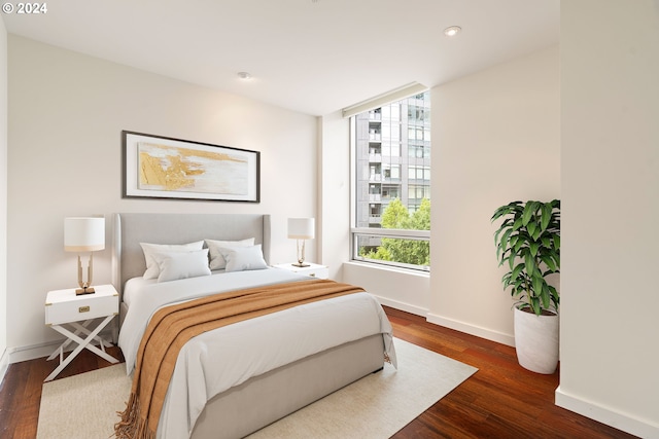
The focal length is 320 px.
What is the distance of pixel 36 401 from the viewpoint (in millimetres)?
2115

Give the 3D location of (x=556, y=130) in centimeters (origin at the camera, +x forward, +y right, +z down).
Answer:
(281, 199, -78)

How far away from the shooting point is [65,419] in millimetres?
1928

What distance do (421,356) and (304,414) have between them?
50.0 inches

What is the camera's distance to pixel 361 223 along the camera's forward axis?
5074mm

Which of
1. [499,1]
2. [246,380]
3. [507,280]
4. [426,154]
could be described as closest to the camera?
[246,380]

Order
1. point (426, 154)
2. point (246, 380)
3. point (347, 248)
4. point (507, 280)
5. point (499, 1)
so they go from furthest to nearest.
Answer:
point (347, 248) → point (426, 154) → point (507, 280) → point (499, 1) → point (246, 380)

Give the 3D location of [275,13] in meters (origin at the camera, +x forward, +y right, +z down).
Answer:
(2.41, -0.41, -1.55)

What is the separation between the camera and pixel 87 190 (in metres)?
3.02

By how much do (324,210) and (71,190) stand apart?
298cm

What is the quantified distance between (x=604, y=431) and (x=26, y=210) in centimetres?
448

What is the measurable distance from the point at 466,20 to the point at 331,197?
2.92 metres

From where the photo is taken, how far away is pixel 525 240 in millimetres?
2658

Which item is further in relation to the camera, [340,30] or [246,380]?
[340,30]

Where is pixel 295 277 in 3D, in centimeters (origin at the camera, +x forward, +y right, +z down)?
(305, -33, 55)

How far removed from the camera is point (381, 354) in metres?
2.55

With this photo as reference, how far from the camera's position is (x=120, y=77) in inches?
126

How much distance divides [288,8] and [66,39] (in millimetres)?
2009

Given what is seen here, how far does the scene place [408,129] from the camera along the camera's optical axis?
433 cm

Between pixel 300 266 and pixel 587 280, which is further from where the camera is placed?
pixel 300 266

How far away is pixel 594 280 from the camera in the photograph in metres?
1.99

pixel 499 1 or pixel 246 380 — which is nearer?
pixel 246 380

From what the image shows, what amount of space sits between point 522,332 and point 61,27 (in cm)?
449
